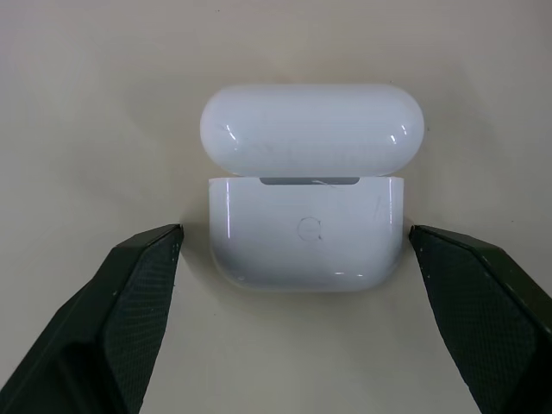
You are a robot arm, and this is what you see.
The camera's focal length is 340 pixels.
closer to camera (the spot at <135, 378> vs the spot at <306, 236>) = the spot at <135, 378>
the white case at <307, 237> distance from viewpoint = 9 cm
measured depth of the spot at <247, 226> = 9 cm
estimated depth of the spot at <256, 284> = 9 cm
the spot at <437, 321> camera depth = 8 cm
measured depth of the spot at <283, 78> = 10 cm
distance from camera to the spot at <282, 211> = 9 cm
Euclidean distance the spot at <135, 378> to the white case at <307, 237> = 5 cm
